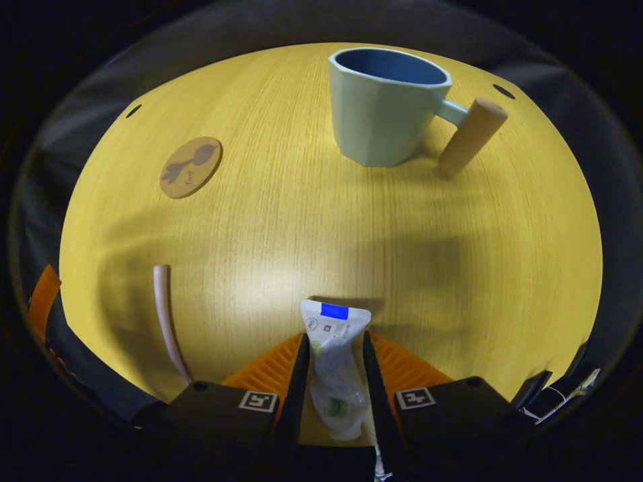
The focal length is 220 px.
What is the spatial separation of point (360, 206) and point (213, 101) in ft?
0.930

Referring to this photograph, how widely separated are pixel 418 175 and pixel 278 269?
153mm

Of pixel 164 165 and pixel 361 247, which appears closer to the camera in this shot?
pixel 361 247

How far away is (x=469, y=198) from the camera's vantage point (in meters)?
0.163

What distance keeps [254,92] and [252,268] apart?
26.2 cm

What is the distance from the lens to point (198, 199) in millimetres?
186

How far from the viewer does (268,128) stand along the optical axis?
196 millimetres

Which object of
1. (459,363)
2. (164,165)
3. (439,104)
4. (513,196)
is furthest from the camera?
(164,165)

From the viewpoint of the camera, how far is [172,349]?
15.3cm

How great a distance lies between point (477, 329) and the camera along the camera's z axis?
0.453ft

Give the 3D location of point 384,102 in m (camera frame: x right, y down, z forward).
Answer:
(0.034, -0.091, 0.095)

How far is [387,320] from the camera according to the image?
0.151m

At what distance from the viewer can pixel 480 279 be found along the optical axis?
147mm

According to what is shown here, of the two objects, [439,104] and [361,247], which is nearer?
[439,104]

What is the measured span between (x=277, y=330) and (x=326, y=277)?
0.064 m

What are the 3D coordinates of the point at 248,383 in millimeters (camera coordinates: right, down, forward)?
(-37, 78, 77)

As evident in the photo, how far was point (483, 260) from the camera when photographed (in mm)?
150

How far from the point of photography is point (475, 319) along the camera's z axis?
14.0cm

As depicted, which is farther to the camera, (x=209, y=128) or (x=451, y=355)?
(x=209, y=128)

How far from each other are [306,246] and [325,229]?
2.1cm

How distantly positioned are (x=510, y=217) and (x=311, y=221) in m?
0.201

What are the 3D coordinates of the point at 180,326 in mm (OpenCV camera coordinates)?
(-143, 94, 164)

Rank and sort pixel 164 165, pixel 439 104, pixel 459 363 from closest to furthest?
pixel 439 104
pixel 459 363
pixel 164 165
